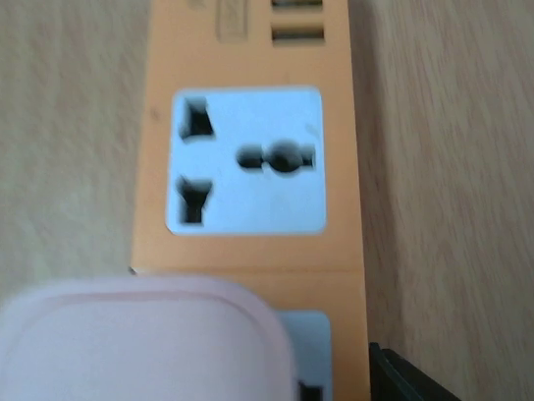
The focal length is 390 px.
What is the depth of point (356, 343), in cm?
7.5
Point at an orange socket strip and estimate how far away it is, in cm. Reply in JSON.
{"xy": [221, 44], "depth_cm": 9.1}
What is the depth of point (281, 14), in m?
0.093
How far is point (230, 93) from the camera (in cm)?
8.8
